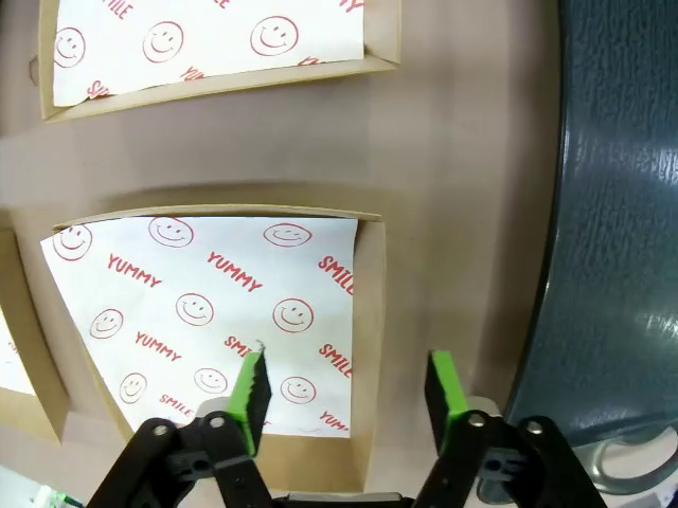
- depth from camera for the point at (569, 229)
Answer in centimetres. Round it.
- About 14cm.
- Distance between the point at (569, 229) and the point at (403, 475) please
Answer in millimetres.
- I get 172mm.
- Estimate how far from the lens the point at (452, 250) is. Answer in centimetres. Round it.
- 15cm from the camera.
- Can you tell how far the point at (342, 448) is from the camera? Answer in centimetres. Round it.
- Maybe 19cm.
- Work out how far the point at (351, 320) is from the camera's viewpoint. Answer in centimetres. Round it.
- It's about 17cm away.
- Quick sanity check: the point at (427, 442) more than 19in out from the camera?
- no
